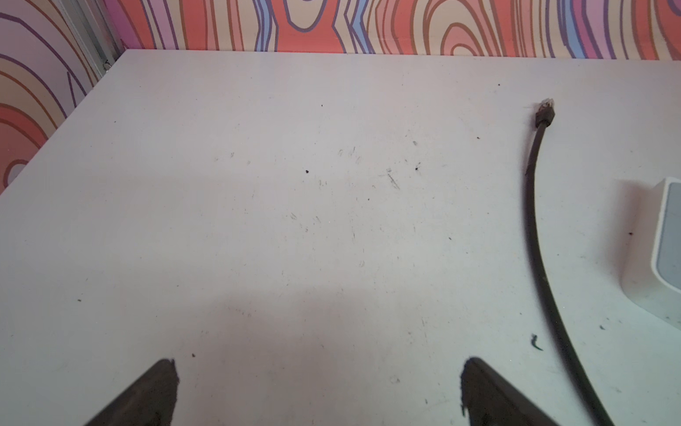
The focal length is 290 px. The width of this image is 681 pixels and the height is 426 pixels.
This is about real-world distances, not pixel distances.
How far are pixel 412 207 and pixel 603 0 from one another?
39.5 centimetres

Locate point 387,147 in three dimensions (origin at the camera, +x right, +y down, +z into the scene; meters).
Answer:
(0.042, -0.055, 0.270)

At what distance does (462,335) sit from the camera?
175 millimetres

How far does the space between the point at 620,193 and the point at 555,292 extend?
0.121 meters

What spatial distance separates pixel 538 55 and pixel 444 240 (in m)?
0.369

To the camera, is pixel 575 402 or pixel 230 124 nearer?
pixel 575 402

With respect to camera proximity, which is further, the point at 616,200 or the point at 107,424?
the point at 616,200

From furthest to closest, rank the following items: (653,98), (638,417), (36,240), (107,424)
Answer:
(653,98)
(36,240)
(638,417)
(107,424)

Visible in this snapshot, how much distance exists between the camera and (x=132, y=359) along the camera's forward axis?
0.152 m

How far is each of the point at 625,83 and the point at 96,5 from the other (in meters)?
0.635

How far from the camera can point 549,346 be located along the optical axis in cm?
17.5

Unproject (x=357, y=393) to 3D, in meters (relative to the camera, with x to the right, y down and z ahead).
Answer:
(0.008, 0.086, 0.152)

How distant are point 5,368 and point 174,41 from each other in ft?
1.256

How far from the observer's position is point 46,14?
0.989 ft

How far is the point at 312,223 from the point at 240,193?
6.4cm

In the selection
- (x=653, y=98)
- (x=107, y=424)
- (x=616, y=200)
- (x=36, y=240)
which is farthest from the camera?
(x=653, y=98)

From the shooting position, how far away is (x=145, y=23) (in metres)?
0.365

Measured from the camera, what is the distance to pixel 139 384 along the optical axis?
74 mm

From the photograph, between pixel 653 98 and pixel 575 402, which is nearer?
pixel 575 402

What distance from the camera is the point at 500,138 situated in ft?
0.942

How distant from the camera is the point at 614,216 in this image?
0.235 meters

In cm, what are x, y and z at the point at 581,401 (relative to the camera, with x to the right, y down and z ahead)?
(12.2, 9.0, 16.0)

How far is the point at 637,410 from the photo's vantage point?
0.525ft
